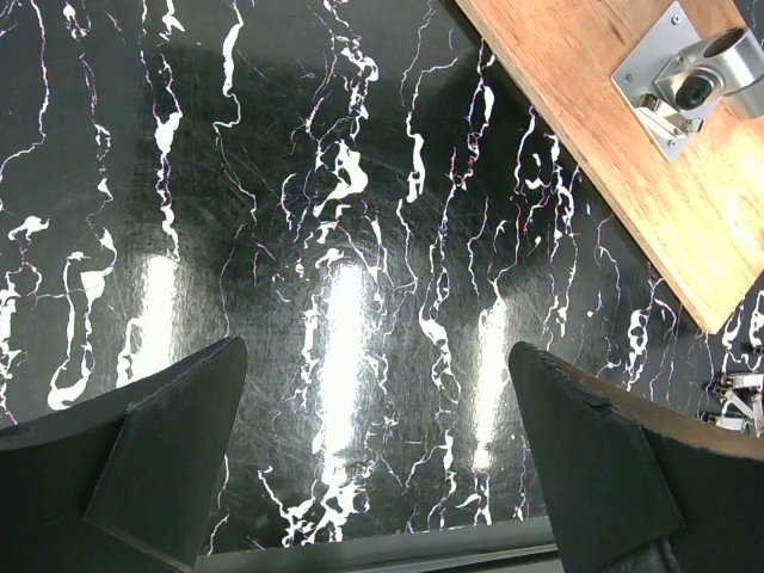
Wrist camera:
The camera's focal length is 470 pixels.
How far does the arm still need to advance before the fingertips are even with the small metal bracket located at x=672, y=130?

30 cm ahead.

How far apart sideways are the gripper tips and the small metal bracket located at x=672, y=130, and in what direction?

From here, 26 cm to the right.

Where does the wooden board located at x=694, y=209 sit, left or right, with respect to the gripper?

It's right for the wooden board located at x=694, y=209.

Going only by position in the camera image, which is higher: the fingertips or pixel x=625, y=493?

The fingertips are higher in the camera image.

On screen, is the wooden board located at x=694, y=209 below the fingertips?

No.

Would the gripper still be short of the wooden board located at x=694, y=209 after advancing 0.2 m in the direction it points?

Yes.

